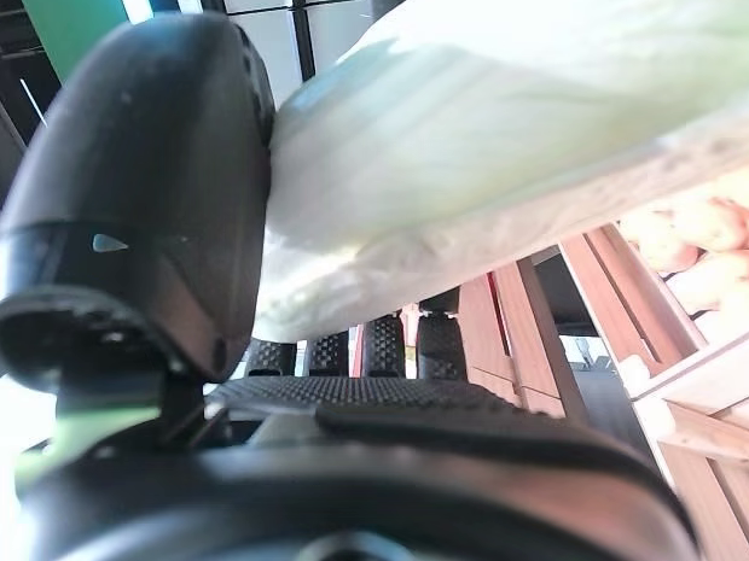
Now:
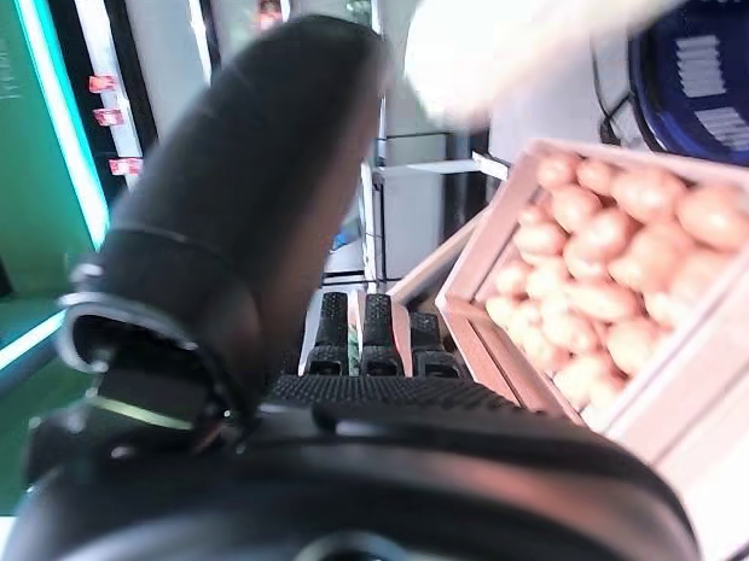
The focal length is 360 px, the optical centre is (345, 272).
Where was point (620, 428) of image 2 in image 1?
out of view
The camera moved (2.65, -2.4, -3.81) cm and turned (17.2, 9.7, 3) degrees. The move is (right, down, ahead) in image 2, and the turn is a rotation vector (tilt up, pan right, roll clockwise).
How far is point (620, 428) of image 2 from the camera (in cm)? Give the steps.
In image 1: out of view, so can't triangulate
Depth by eye ≈ 34.9 cm
